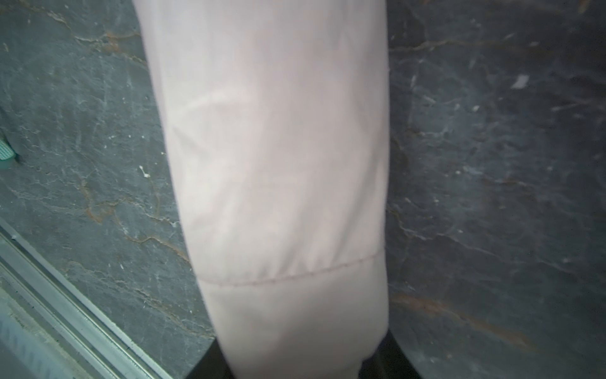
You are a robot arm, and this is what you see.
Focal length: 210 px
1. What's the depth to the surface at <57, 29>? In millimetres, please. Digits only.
123
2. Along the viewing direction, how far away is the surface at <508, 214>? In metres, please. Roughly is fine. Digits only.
0.08
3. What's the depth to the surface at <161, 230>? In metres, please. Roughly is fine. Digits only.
0.13
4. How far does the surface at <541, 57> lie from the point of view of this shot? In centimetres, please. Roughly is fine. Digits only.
7
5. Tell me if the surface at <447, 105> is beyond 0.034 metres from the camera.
yes
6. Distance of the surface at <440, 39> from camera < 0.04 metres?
no
